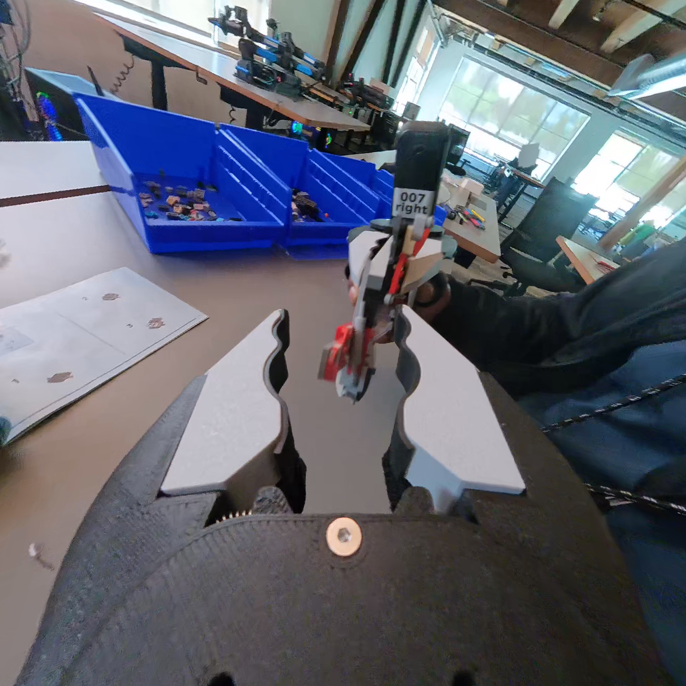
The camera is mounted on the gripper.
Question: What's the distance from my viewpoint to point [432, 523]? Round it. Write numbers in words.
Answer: Five centimetres.

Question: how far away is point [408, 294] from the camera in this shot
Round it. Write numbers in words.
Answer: Twenty-two centimetres.

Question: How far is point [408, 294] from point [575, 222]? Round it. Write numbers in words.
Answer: Two hundred ninety-three centimetres.

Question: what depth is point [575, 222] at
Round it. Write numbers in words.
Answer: Two hundred thirty-one centimetres.

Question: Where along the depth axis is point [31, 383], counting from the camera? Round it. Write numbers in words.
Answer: Twenty-three centimetres.

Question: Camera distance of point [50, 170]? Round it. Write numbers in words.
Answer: Forty-five centimetres.

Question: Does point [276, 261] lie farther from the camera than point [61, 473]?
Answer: Yes.

